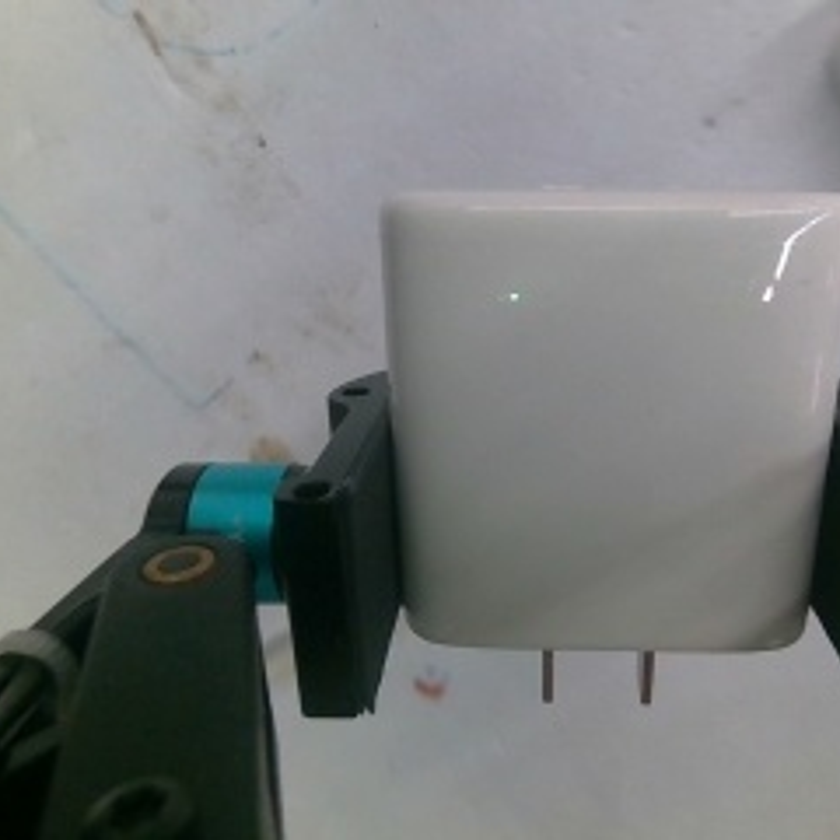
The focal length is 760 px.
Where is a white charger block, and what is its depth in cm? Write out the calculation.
Location: (617, 323)
Opposite edges: (619, 194), (619, 649)
Apparent size = 649 - 194 = 455 px
Real size ≈ 5.2 cm
Depth = focal length * real size / apparent size = 760 * 5.2 / 455 = 8.7 cm
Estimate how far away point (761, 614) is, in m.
0.090
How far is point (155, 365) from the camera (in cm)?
20.1
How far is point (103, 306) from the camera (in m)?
0.196
